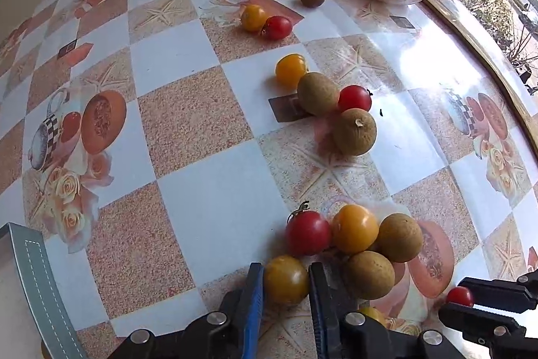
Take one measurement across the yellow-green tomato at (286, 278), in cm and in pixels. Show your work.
Physical span ≈ 2.5 cm
Edges: (286, 254), (286, 305)
Apparent span = 305 − 254 = 51 px
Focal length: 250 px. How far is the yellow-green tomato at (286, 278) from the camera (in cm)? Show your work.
Depth = focal length × physical span ÷ apparent span = 250 × 2.5 ÷ 51 = 12.3 cm
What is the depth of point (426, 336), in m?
0.066
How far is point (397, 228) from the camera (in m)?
0.125
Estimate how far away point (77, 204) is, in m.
0.125
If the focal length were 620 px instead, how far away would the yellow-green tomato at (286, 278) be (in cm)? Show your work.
Depth = focal length × physical span ÷ apparent span = 620 × 2.5 ÷ 51 = 30.4 cm
